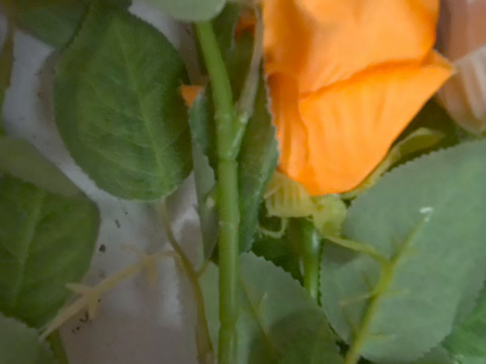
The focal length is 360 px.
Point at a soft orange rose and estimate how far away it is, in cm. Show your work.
Location: (349, 52)
Edge pixels: (264, 65), (435, 41)
Apparent size = √((435 - 264)² + (65 - 41)²) = 173 px
Physical size ≈ 3.7 cm
Distance from the camera = focal length · physical size / apparent size = 360 · 3.7 / 173 = 7.7 cm
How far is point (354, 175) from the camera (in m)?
0.091
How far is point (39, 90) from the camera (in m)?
0.115
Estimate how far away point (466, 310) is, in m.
0.092
